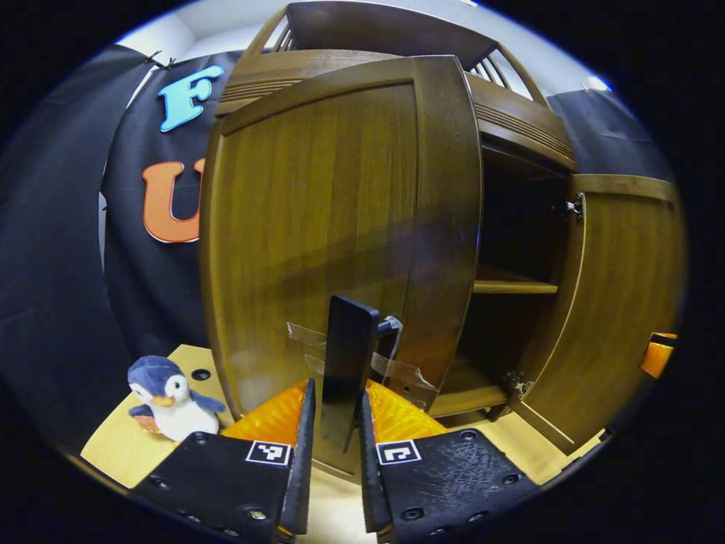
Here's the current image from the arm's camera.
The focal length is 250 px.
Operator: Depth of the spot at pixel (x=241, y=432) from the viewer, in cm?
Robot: around 6.7 centimetres
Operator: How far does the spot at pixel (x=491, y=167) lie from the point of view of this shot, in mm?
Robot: around 333 millimetres
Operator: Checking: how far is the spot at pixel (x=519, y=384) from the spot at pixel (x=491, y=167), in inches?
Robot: around 18.2 inches
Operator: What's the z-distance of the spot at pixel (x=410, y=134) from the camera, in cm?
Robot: around 12.2 centimetres
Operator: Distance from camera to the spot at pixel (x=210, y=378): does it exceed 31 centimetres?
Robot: yes
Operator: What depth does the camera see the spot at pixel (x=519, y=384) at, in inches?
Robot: around 14.2 inches
